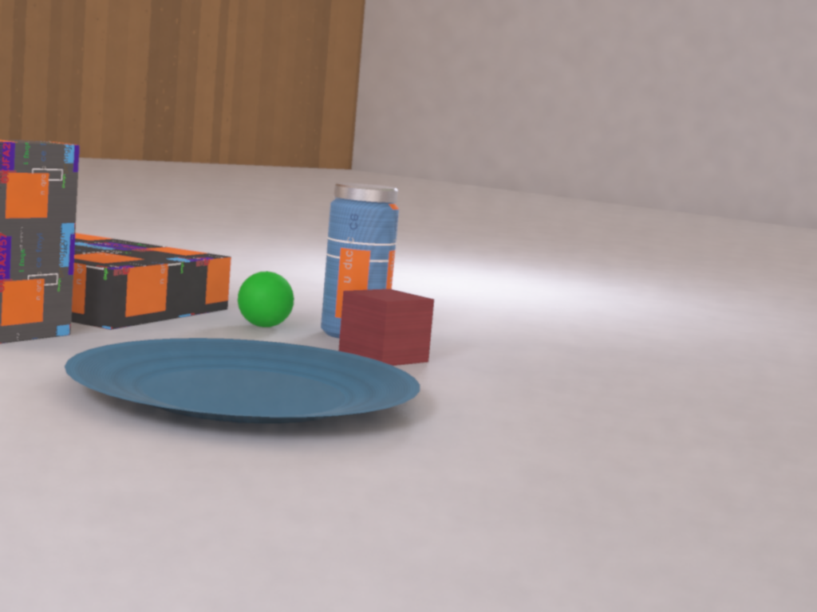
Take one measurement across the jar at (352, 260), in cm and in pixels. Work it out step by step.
True size ~ 6.6 cm
Edge pixels: (326, 259), (393, 264)
Size in pixels = sqrt((393 - 326)**2 + (264 - 259)**2) = 67 px
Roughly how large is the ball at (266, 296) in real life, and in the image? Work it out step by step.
True size ~ 5.5 cm
Edge pixels: (266, 271), (266, 327)
Size in pixels = 327 - 271 = 56 px
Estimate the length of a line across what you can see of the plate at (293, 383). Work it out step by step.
True size ~ 25.7 cm
Edge pixels: (65, 371), (419, 390)
Size in pixels = sqrt((419 - 65)**2 + (390 - 371)**2) = 355 px
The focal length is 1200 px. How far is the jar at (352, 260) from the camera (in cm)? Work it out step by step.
Distance = focal length * true size / size in pixels = 1200 * 6.6 / 67 = 118.2 cm
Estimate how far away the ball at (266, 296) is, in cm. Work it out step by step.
Distance = focal length * true size / size in pixels = 1200 * 5.5 / 56 = 117.9 cm
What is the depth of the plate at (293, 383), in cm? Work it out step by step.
Distance = focal length * true size / size in pixels = 1200 * 25.7 / 355 = 86.9 cm
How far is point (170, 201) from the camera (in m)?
2.652
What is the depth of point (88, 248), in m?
1.248
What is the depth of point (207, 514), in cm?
64.1
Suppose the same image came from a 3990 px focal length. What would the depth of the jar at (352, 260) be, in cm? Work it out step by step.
Distance = focal length * true size / size in pixels = 3990 * 6.6 / 67 = 393.0 cm
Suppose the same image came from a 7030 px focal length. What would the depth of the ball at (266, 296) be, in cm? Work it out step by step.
Distance = focal length * true size / size in pixels = 7030 * 5.5 / 56 = 690.4 cm
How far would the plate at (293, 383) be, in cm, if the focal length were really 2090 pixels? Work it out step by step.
Distance = focal length * true size / size in pixels = 2090 * 25.7 / 355 = 151.3 cm
